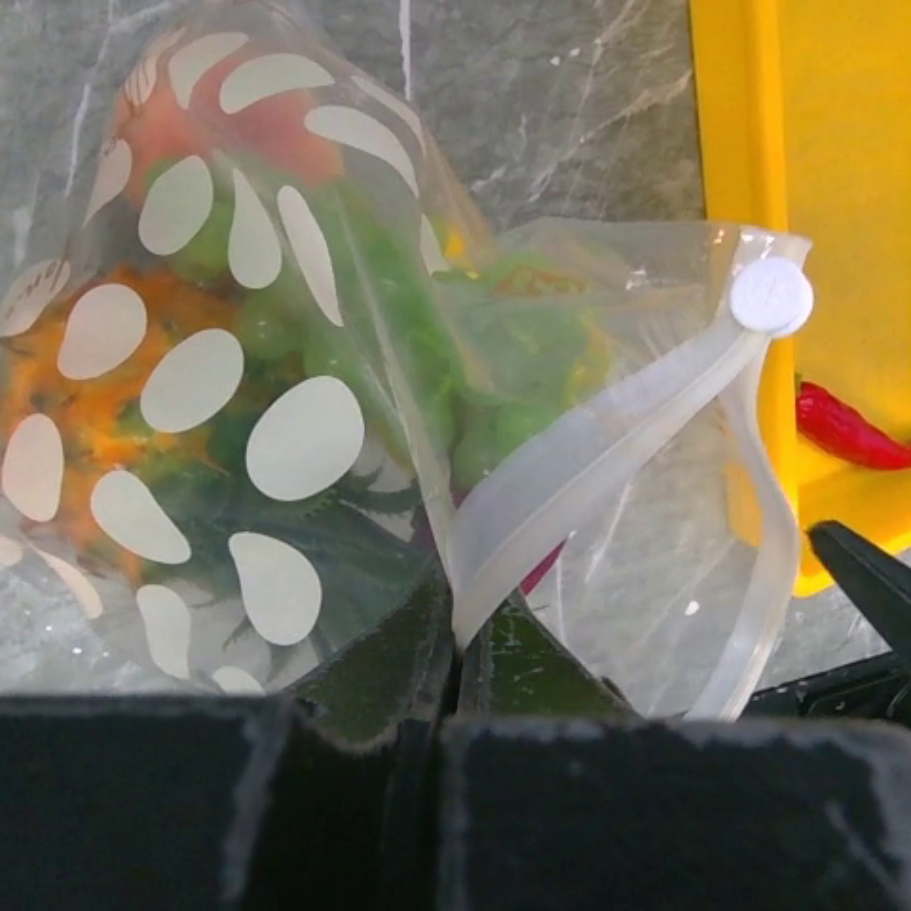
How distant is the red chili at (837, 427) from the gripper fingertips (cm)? 37.4 cm from the fingertips.
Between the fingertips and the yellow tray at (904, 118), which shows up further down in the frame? In the frame, the fingertips appear further down.
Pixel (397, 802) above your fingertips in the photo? No.
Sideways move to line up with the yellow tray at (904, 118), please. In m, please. Maybe 0.226 m to the right.
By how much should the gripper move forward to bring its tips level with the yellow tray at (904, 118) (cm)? It's 36.0 cm.
